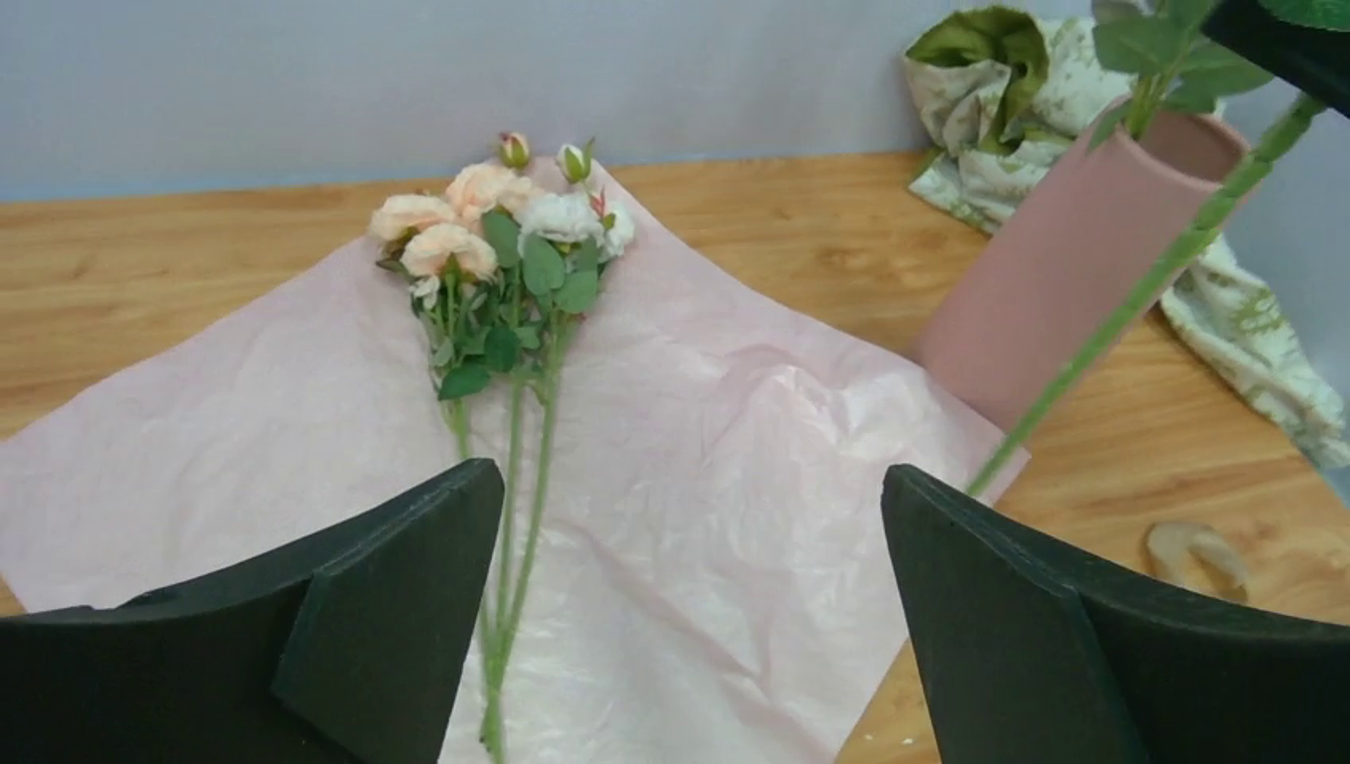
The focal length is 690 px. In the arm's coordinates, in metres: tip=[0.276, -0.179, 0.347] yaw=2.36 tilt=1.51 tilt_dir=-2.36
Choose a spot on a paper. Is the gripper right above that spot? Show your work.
Paper: pixel (710, 640)
Where the gripper would land: (605, 743)
Offset right in the image ≈ 0.065 m
Offset up in the image ≈ 0.063 m
Image right, in the arm's axes = (cos(yaw), sin(yaw)) = (cos(2.36), sin(2.36)) = (-0.710, 0.704)
Image up, in the arm's axes = (-sin(yaw), cos(yaw)) = (-0.704, -0.710)
Move = offset right × image right + offset up × image up = 0.065 × (-0.710, 0.704) + 0.063 × (-0.704, -0.710) = (-0.091, 0.001) m
New position = tip + move = (0.276, -0.179) + (-0.091, 0.001) = (0.185, -0.178) m
Distance to move = √((-0.091)² + 0.001²) = 0.091 m
Lined up (within 0.02 m)? 0.091 ≥ 0.02, so no
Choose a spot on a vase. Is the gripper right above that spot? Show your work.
Vase: pixel (1113, 202)
Where the gripper would land: (605, 743)
Offset right in the image ≈ 0.247 m
Offset up in the image ≈ 0.238 m
Image right, in the arm's axes = (cos(yaw), sin(yaw)) = (cos(2.36), sin(2.36)) = (-0.710, 0.704)
Image up, in the arm's axes = (-sin(yaw), cos(yaw)) = (-0.704, -0.710)
Move = offset right × image right + offset up × image up = 0.247 × (-0.710, 0.704) + 0.238 × (-0.704, -0.710) = (-0.343, 0.005) m
New position = tip + move = (0.276, -0.179) + (-0.343, 0.005) = (-0.067, -0.174) m
Distance to move = √((-0.343)² + 0.005²) = 0.343 m
Lined up (within 0.02 m)? 0.343 ≥ 0.02, so no
